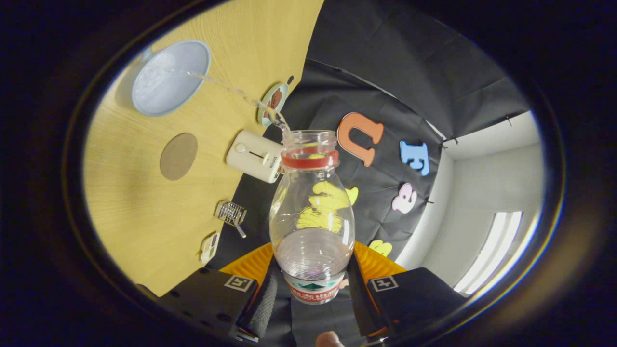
- extra camera distance the surface at (372, 166) compared to the surface at (310, 281): 915mm
- the surface at (325, 211) camera depth: 89mm
- camera range to the surface at (219, 137): 343mm
- more remote of the surface at (301, 222) and the surface at (223, 200): the surface at (223, 200)
